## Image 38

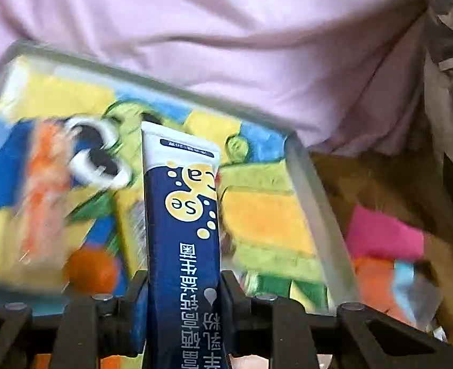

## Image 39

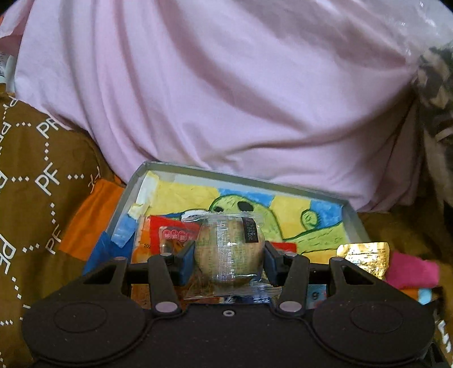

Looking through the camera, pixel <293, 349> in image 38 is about 3 inches away.
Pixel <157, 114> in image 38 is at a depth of 16 inches.
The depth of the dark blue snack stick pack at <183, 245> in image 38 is 6 inches.
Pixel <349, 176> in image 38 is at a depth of 19 inches.
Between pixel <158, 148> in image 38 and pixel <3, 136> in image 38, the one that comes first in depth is pixel <158, 148> in image 38.
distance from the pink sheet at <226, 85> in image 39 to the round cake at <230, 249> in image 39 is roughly 9 inches
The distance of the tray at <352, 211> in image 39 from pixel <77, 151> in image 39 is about 17 inches.
